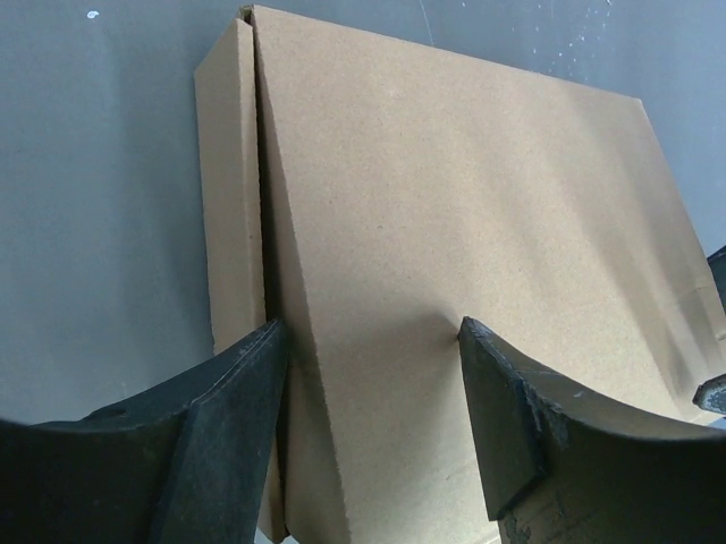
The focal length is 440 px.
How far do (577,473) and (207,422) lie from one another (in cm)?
6.2

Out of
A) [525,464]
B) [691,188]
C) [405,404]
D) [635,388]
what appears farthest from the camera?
[691,188]

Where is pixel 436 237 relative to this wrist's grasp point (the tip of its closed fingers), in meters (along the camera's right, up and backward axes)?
(0.023, 0.032, -0.009)

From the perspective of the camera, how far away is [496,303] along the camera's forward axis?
0.166 m

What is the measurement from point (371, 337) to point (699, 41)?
53.8 cm

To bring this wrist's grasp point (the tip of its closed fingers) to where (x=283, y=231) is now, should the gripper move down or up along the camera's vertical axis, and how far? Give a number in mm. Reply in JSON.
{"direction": "up", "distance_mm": 32}

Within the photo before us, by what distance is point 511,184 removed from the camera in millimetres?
187

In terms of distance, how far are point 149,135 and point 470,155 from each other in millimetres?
130

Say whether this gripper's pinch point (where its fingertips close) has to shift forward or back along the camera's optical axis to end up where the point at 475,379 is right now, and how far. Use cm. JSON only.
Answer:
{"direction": "back", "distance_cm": 2.4}

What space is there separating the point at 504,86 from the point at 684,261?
0.493 ft

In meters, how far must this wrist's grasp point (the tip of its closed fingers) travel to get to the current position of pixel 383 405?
0.027

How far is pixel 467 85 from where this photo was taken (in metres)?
0.188

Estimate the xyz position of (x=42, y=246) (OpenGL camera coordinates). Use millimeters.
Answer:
(-120, 10, -161)

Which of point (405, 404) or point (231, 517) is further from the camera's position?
point (405, 404)

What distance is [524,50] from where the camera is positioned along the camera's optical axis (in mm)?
303

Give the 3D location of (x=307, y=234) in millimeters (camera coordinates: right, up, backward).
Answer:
(-18, 12, -133)

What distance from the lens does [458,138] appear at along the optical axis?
17.7cm

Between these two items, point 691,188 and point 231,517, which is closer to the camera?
point 231,517

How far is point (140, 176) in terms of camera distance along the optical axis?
6.99 inches

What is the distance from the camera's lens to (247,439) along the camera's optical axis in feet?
0.345

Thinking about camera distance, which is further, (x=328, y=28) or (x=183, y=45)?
(x=183, y=45)

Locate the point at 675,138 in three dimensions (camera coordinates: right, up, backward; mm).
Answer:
(314, 137, -448)

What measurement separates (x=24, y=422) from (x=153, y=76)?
142 mm

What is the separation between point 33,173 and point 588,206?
9.17 inches

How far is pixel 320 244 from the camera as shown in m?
0.134

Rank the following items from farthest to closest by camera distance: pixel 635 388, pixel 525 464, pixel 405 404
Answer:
pixel 635 388
pixel 405 404
pixel 525 464

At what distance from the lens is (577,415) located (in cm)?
7.0
